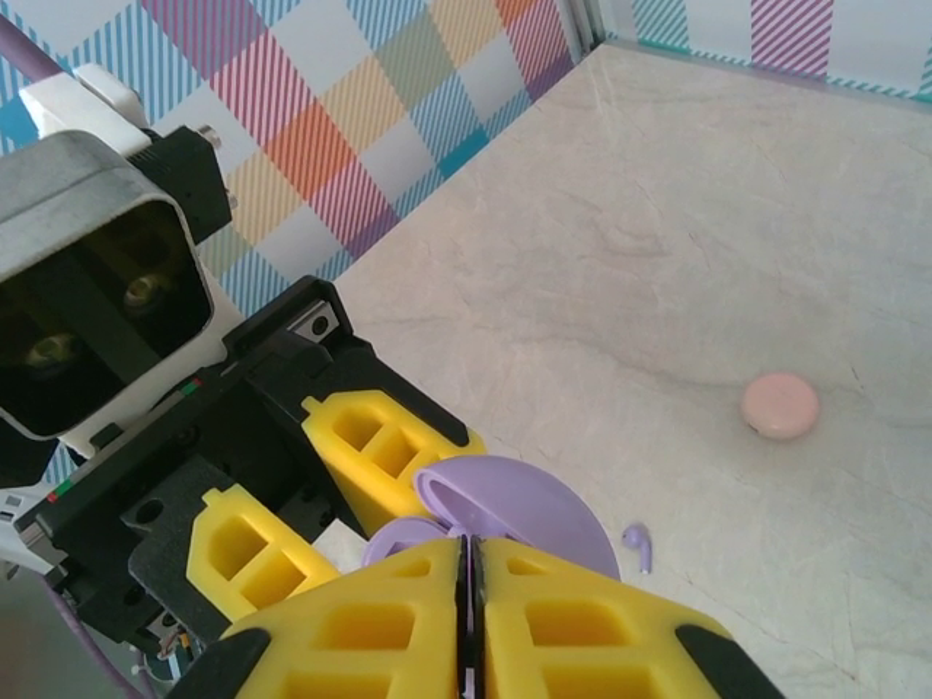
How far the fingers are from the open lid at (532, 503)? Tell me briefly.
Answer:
About 1.8 cm.
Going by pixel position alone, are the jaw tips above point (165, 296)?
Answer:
No.
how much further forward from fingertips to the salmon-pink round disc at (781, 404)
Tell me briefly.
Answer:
Roughly 28.2 cm ahead of the tips.
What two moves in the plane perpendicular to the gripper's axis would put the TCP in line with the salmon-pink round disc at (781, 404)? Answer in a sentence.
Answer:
Shift 22.8 cm to the right and 14.1 cm down.
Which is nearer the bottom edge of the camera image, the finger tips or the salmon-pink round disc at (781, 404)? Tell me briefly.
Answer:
The finger tips are nearer the bottom of the camera image than the salmon-pink round disc at (781, 404).
